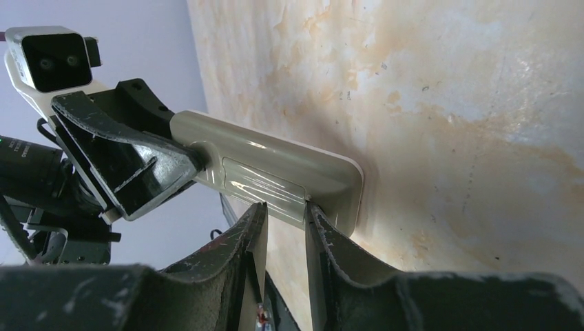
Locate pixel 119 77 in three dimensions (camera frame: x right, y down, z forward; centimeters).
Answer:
(-35.1, -18.3, 60.0)

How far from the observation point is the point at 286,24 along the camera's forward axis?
18.8cm

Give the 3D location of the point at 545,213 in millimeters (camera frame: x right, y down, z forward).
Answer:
(64, 12, 74)

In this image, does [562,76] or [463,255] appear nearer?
[562,76]

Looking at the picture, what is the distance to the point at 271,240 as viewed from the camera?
1.181ft

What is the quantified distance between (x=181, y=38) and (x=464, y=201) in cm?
66.6

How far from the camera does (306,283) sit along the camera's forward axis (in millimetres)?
273

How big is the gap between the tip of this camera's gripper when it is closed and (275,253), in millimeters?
224

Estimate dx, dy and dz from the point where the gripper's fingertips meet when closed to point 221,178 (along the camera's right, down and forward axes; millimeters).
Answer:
(-38, -14, 29)

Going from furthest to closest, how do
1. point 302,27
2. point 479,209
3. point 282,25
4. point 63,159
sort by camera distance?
point 63,159
point 282,25
point 302,27
point 479,209

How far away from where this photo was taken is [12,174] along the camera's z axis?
0.24 m

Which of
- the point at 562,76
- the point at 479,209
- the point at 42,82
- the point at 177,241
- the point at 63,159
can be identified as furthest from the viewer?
the point at 177,241

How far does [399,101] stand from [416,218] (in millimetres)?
47

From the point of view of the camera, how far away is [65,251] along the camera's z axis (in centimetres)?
28.1

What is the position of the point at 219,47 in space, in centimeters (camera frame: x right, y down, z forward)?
(-9.5, -15.7, 38.8)

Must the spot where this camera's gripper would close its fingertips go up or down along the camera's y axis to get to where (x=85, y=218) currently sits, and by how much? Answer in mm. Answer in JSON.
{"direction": "down", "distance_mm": 31}

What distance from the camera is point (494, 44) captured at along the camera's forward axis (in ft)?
0.25

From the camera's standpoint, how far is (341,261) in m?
0.08

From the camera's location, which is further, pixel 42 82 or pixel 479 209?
pixel 42 82

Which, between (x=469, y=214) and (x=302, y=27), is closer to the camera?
(x=469, y=214)

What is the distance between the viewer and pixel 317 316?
0.319ft

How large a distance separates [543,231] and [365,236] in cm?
8.8

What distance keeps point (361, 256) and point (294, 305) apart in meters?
0.28

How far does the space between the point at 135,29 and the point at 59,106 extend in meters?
0.48

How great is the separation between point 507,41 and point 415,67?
3.1 cm

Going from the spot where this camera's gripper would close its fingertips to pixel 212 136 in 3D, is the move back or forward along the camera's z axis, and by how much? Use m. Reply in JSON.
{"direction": "forward", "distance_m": 0.024}

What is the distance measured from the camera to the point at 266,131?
0.907 ft
